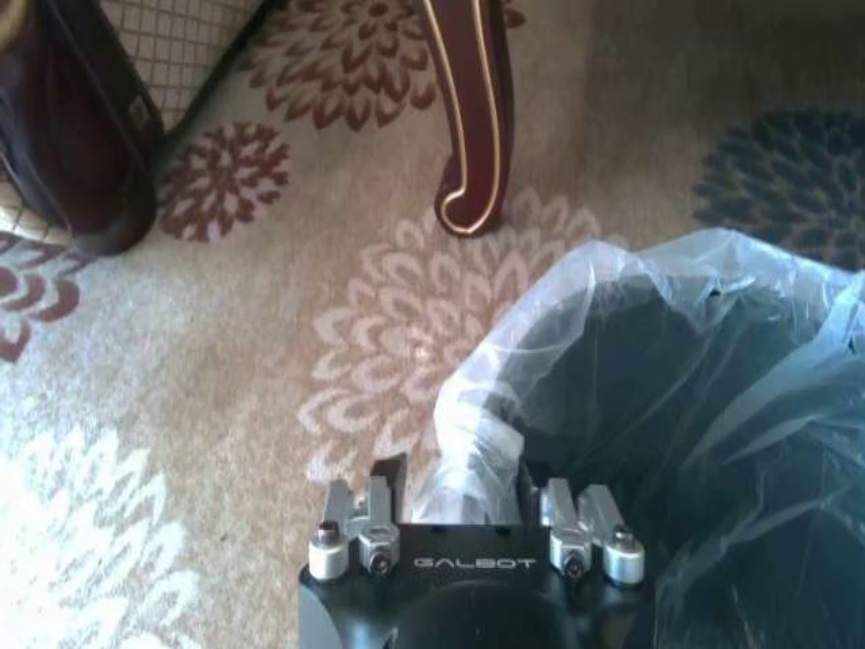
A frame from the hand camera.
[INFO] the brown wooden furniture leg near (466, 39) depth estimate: 42 centimetres
